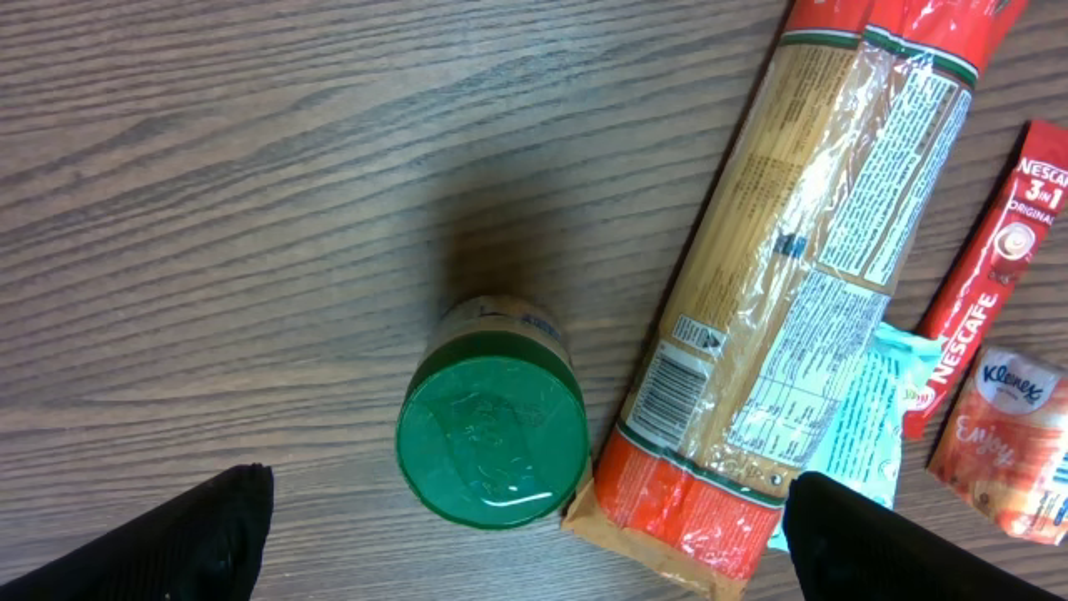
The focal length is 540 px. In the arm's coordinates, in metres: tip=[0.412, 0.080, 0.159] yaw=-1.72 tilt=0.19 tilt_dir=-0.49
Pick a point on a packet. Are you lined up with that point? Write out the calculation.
Packet: at (998, 461)
Spot straight below the gripper: (513, 338)
Offset right in the image ≈ 0.221 m
Offset up in the image ≈ -0.074 m
Image right, in the arm's axes = (cos(yaw), sin(yaw)) = (cos(-1.72), sin(-1.72)) = (-0.149, -0.989)
Image up, in the arm's axes = (-sin(yaw), cos(yaw)) = (0.989, -0.149)
Move = offset right × image right + offset up × image up = 0.221 × (-0.149, -0.989) + (-0.074) × (0.989, -0.149) = (-0.106, -0.208) m
New position = tip + move = (0.412, 0.080) + (-0.106, -0.208) = (0.306, -0.128) m
Distance to move = √((-0.106)² + (-0.208)²) = 0.233 m
Lined up (within 0.02 m)? 0.233 ≥ 0.02, so no
